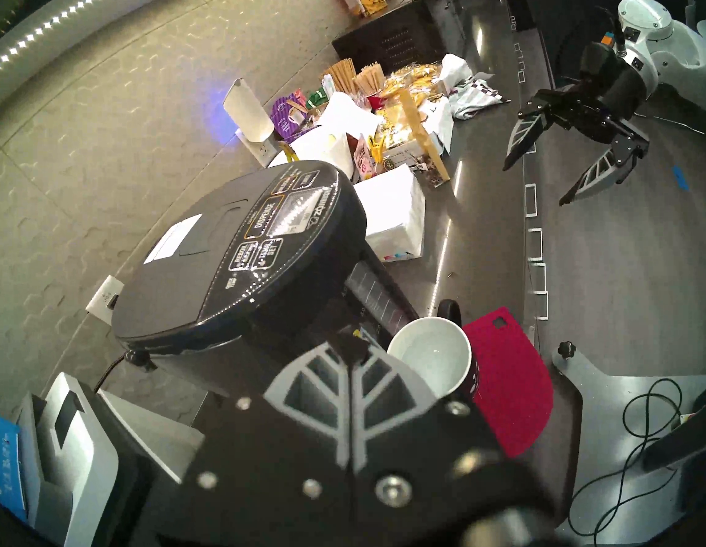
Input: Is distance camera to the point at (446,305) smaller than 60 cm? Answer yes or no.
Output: yes
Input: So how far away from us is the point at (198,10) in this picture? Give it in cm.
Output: ~59.7 cm
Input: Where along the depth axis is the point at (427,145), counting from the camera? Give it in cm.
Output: ~60.2 cm
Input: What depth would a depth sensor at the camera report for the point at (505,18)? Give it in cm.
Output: ~121.3 cm
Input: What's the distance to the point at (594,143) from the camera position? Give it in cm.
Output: ~154.5 cm
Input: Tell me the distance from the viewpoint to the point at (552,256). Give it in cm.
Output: ~132.0 cm
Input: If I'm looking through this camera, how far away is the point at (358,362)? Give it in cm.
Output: ~9.7 cm
